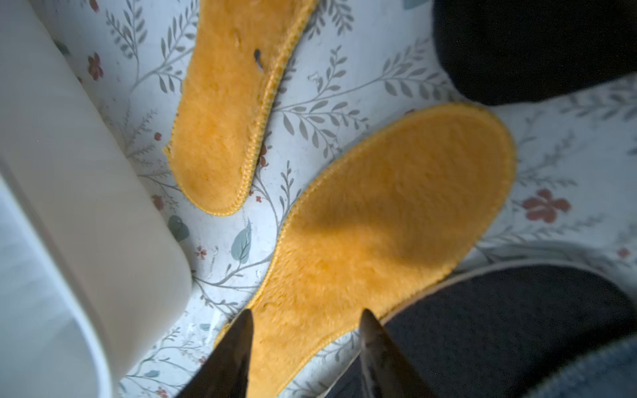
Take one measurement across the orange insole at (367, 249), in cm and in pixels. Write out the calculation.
Actual size ≈ 7.7 cm
Opposite edges: (316, 177), (404, 301)
Apparent size = √((404 − 316)² + (301 − 177)²) = 152 px
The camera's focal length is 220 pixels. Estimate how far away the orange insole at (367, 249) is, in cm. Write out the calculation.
Depth = focal length × actual size / apparent size = 220 × 7.7 / 152 = 11.1 cm
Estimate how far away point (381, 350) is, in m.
0.071
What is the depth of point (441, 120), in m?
0.095
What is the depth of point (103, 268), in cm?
11.2
